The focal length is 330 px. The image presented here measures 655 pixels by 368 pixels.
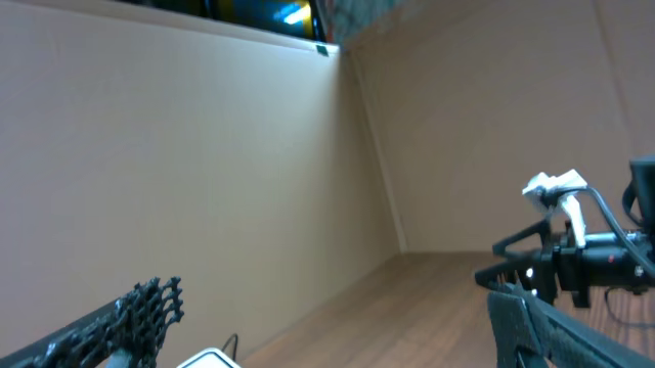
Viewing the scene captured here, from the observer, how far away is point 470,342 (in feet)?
1.89

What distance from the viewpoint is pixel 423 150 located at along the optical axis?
3.300 ft

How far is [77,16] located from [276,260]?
0.62 meters

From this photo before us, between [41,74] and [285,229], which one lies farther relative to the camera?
[285,229]

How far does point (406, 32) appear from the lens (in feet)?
3.15

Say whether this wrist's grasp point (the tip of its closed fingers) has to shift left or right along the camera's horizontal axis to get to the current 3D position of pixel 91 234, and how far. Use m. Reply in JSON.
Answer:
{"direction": "left", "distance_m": 0.396}

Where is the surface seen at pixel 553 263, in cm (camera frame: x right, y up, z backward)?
(21.9, -7.7, -32.1)

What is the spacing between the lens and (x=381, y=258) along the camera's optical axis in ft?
3.58

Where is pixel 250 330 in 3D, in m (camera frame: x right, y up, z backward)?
(-0.173, -0.325, -0.734)

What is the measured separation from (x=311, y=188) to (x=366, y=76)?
1.428ft

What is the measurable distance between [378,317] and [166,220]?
1.617 feet

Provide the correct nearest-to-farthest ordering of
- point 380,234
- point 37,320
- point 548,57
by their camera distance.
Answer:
point 37,320
point 548,57
point 380,234

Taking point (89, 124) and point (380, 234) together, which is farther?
point (380, 234)

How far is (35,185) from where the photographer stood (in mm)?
508

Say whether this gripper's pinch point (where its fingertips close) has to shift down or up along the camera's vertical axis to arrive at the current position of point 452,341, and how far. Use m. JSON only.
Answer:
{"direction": "down", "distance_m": 0.248}

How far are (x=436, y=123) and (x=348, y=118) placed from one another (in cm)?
26.9

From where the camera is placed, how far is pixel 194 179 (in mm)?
688

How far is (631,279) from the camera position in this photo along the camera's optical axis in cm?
31.1

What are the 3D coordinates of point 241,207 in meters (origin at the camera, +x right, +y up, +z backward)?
(-0.198, -0.051, -0.755)

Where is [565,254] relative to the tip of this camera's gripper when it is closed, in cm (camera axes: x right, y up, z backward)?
(23.5, -3.5, -22.9)

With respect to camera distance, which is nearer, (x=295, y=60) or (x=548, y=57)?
(x=548, y=57)

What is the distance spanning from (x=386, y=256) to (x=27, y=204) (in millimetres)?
917

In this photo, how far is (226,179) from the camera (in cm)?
73.8

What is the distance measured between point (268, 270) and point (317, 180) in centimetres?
28.3

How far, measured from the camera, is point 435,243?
1047 millimetres

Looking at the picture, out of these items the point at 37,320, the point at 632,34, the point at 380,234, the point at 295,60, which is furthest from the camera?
the point at 380,234

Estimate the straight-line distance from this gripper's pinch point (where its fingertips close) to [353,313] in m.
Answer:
0.75
